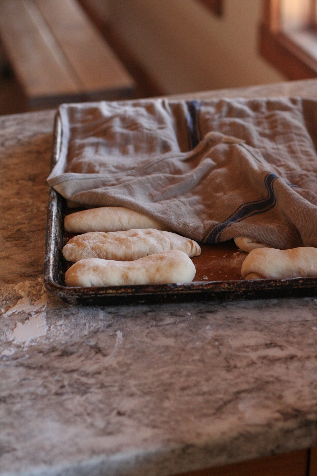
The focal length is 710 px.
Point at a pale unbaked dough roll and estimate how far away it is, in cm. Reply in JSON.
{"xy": [126, 245], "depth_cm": 87.0}
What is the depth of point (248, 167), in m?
0.974
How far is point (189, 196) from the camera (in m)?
0.972
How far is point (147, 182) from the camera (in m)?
0.980
